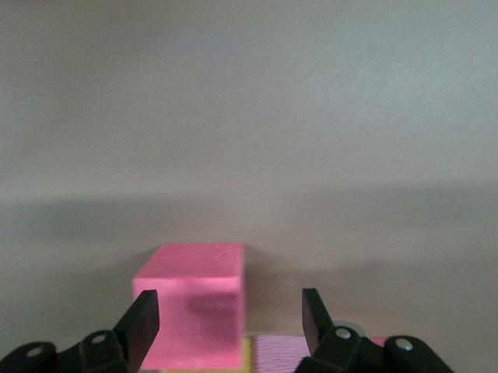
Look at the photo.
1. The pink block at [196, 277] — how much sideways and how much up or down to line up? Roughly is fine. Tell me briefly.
You'd go 21 millimetres to the left and 5 millimetres up.
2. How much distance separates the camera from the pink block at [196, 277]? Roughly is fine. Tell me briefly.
Estimated at 178 millimetres.
